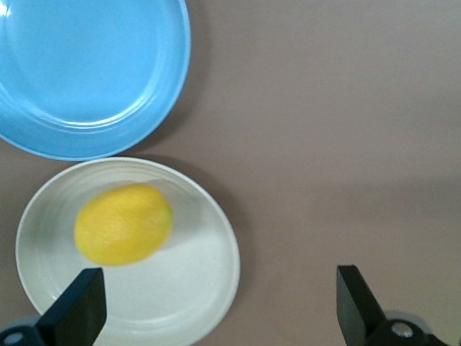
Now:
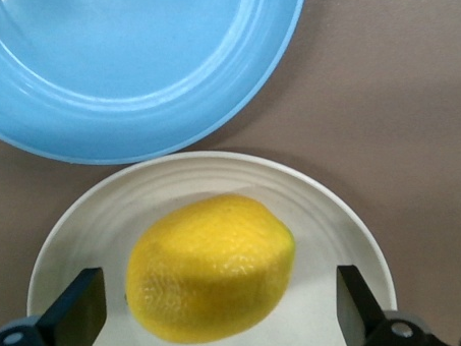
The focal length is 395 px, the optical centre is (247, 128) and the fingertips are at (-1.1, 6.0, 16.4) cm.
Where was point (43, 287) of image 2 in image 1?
[26, 230]
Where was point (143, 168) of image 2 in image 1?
[90, 164]
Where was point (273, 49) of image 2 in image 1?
[169, 101]
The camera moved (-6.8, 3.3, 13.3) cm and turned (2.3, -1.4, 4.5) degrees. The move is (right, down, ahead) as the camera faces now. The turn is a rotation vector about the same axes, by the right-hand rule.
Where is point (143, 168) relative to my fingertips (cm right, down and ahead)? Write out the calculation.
Same point in image 1: (90, 164)
Lens distortion: small
Without the rotation = (90, 164) rotated by (-2.3, 1.4, -4.5) degrees = (104, 191)
Parallax in x = 104 − 143 = -39 px
Pixels from centre = 104 − 247 = -143 px
Depth = (focal length × move right − pixels from centre × move ahead) / parallax = (395 × (-6.8) − (-143) × 13.3) / (-39) = (-2686 − (-1901.9)) / (-39) = -784.1 / (-39) = 20.1 cm
Right of the camera = (x − centre x) × depth / focal length = (143 − 247) × 20.1 / 395 = -5.3 cm
Down from the camera = (y − centre y) × depth / focal length = (168 − 128) × 20.1 / 395 = 2.0 cm
From the fingertips = (right, down, depth) − fingertips = (-5.3, 2.0, 20.1) − (-1.1, 6.0, 16.4) = (-4.2, -4.0, 3.7) cm
Between the fingers? no
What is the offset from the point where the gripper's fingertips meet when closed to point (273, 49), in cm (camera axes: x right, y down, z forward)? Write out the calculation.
Same point in image 1: (169, 101)
Lens distortion: small
Without the rotation = (169, 101) rotated by (-2.3, 1.4, -4.5) degrees = (178, 123)
Parallax in x = 178 − 273 = -95 px
Pixels from centre = 178 − 247 = -69 px
Depth = (focal length × move right − pixels from centre × move ahead) / parallax = (395 × (-6.8) − (-69) × 13.3) / (-95) = (-2686 − (-917.7)) / (-95) = -1768.3 / (-95) = 18.6 cm
Right of the camera = (x − centre x) × depth / focal length = (273 − 247) × 18.6 / 395 = 1.2 cm
Down from the camera = (y − centre y) × depth / focal length = (49 − 128) × 18.6 / 395 = -3.7 cm
From the fingertips = (right, down, depth) − fingertips = (1.2, -3.7, 18.6) − (-1.1, 6.0, 16.4) = (2.3, -9.7, 2.2) cm
Between the fingers? no
